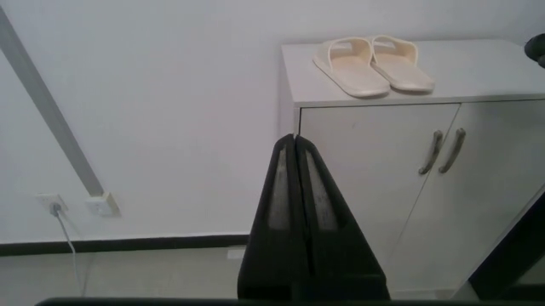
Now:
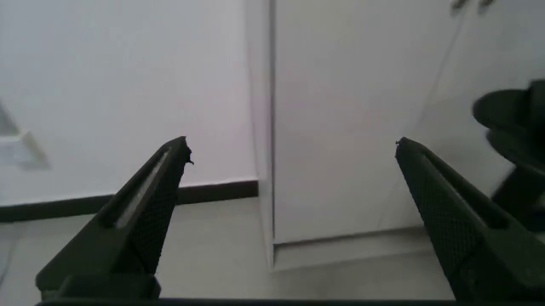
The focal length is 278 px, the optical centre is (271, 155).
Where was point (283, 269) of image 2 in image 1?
out of view
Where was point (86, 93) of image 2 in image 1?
[156, 171]
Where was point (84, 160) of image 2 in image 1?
[147, 213]
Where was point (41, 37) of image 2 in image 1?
[132, 138]
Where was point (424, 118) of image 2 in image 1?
[403, 227]
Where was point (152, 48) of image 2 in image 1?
[209, 145]
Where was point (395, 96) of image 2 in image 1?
[381, 216]
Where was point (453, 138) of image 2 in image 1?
[427, 237]
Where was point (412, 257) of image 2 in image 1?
out of view
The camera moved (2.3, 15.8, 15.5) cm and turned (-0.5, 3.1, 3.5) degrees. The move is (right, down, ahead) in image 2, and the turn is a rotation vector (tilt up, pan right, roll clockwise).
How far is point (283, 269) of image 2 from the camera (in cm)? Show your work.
In image 1: out of view, so can't triangulate
Depth ≈ 56.6 cm
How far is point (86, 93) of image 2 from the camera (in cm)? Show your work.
In image 1: (156, 171)
Lens distortion: small
With the camera's turn undone = (156, 171) rotated by (0.5, -3.1, -3.5) degrees = (139, 177)
Disparity in y = 177 - 93 = 84 px
Pixels from centre = 177 - 155 = 22 px
Depth = (focal length * move down - pixels from centre * move ahead) / disparity = (278 * 15.8 - 22 * 15.5) / 84 = (4392.4 - 341) / 84 = 4051.4 / 84 = 48.2 cm
